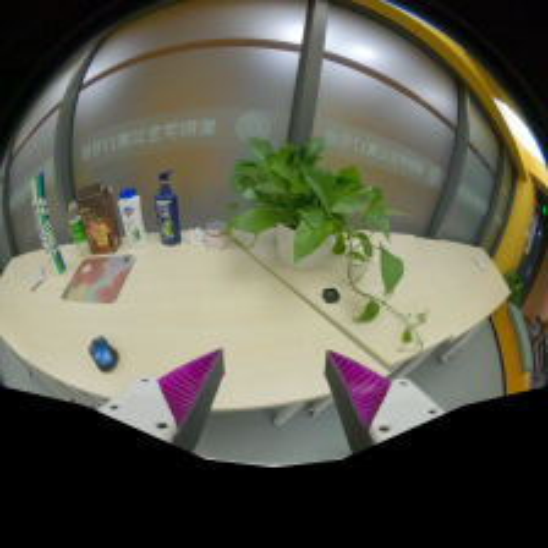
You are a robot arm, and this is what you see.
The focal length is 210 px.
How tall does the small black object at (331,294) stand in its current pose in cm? 2.1
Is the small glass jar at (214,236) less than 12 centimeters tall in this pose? Yes
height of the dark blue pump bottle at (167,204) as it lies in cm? 18.0
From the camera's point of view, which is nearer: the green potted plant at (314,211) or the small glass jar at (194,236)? green potted plant
